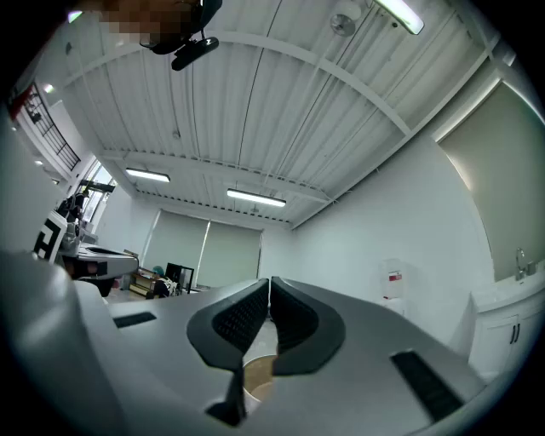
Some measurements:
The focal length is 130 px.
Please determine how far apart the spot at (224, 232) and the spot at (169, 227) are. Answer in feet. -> It's about 5.8 feet.
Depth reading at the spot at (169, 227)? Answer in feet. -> That's 10.9 feet.
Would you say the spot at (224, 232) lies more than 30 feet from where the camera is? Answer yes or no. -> No
